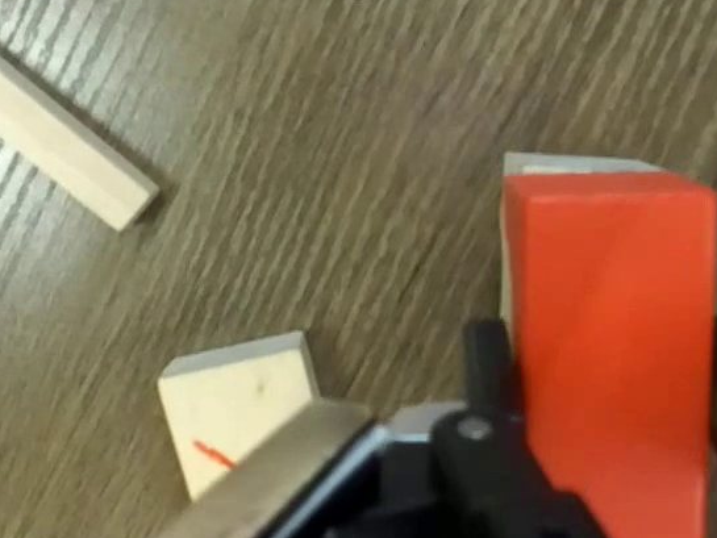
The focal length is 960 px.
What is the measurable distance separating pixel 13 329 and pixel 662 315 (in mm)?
136

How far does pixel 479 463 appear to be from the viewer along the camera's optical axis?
115 millimetres

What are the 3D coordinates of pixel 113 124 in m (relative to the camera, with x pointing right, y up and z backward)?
(-0.049, 0.029, -0.203)

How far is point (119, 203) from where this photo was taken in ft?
0.642

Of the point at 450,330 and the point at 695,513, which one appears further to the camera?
the point at 450,330

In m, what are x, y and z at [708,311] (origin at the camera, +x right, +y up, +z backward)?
(0.055, -0.007, -0.148)

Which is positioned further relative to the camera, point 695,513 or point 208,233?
point 208,233

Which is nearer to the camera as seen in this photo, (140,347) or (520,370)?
(520,370)

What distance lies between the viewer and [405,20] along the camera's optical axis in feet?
0.647

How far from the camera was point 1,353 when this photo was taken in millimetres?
213

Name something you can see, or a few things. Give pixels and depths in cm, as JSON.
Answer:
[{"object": "orange block", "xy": [612, 363], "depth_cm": 15.1}]

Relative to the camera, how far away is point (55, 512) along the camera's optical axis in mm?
220

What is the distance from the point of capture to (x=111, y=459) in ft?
0.713

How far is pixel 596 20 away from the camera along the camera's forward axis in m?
0.195

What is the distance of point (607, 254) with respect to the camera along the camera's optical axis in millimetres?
149

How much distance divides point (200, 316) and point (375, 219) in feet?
0.140

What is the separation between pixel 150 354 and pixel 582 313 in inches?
3.99

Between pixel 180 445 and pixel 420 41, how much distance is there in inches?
3.75
